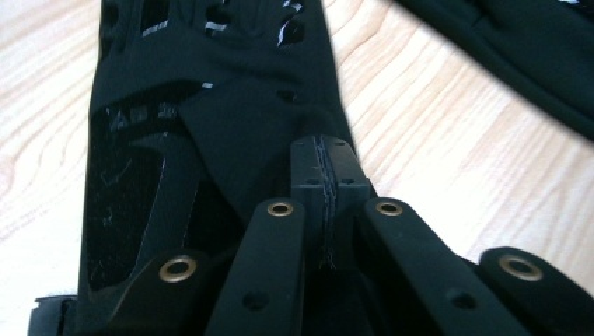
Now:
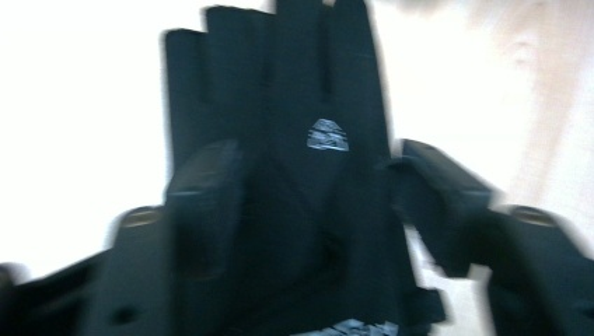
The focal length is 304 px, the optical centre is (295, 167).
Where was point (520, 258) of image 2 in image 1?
on the gripper
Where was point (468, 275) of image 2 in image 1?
on the gripper
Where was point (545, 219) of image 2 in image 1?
on the gripper
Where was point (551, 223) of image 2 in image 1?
on the gripper
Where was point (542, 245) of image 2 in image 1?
on the gripper
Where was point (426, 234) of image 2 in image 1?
on the gripper
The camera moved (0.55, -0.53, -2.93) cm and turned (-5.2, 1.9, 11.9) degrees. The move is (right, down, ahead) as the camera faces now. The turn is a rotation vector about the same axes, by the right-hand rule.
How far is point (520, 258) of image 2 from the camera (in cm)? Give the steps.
In image 1: it moves with the camera, so can't triangulate
Depth ≈ 6.1 cm
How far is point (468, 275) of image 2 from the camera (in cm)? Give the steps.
In image 1: it moves with the camera, so can't triangulate
Depth ≈ 7.8 cm
